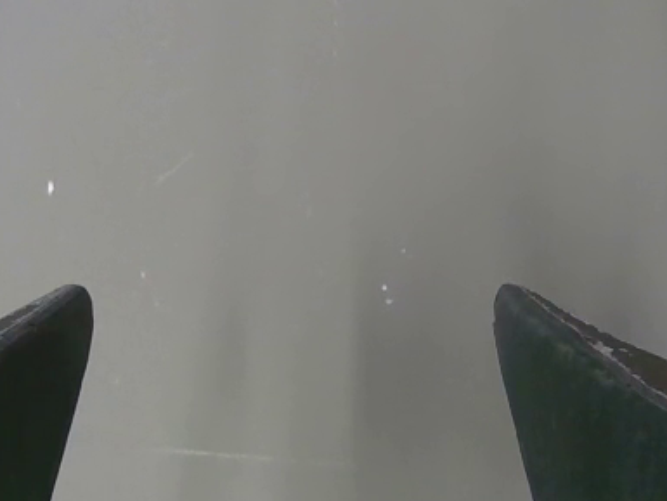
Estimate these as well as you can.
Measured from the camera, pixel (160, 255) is 0.291 meters away.
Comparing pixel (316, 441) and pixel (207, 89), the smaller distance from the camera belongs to pixel (316, 441).
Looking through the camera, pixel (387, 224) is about 0.254 meters away.
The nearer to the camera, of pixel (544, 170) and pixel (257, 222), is pixel (544, 170).
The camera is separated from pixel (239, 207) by 0.281 meters.
